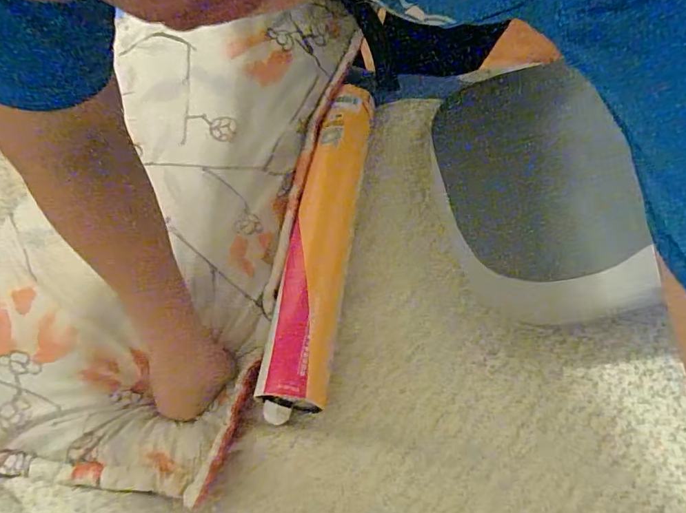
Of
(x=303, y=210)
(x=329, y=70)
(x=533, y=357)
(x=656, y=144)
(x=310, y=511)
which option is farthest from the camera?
(x=329, y=70)

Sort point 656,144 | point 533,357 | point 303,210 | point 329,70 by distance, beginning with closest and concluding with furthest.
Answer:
point 656,144, point 533,357, point 303,210, point 329,70

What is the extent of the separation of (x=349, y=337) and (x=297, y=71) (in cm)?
33.2

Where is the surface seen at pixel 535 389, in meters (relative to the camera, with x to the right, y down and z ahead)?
(0.183, 0.127, 0.447)

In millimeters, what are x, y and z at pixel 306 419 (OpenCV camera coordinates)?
(-34, 153, 442)

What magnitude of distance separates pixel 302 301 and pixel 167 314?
14.5 cm

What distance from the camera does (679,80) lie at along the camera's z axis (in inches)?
7.95

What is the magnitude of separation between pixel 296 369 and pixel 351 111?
336 mm

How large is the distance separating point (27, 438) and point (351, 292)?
33.4 cm

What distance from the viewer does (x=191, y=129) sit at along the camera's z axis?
52.6cm

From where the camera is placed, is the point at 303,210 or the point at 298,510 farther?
the point at 303,210

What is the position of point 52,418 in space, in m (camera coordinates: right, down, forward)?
(-0.269, 0.150, 0.434)

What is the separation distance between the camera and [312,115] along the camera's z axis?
57.1 centimetres

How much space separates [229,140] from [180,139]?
5.3cm

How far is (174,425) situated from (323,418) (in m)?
0.14

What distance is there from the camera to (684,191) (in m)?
0.21

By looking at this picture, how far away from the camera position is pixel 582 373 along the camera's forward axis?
0.45m

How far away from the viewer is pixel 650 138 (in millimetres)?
216

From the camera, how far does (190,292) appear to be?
1.583 ft

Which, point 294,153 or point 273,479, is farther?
point 294,153

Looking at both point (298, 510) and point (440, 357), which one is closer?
point (298, 510)

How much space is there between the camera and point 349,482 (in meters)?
0.41

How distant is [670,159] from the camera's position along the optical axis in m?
0.21
